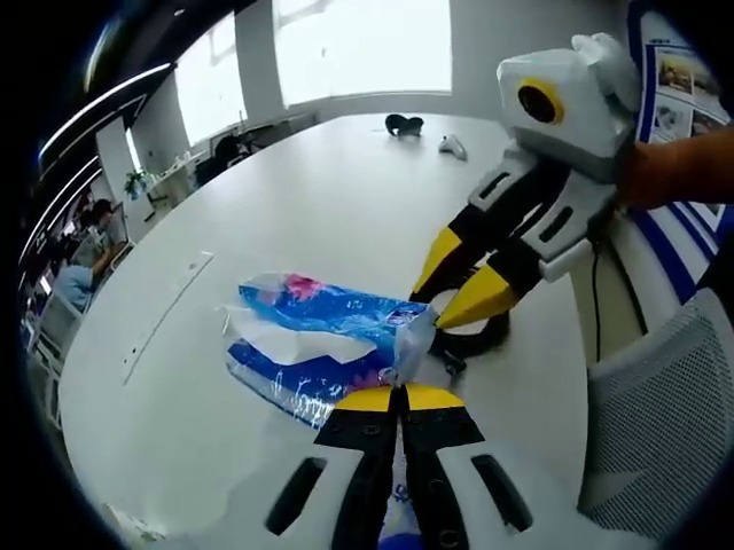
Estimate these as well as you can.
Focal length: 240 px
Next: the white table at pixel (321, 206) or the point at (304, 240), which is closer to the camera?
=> point at (304, 240)
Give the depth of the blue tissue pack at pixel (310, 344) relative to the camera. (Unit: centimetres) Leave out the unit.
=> 12
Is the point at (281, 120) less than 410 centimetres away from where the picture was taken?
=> yep
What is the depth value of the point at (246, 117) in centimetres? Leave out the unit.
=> 203
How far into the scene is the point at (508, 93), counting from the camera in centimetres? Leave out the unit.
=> 9
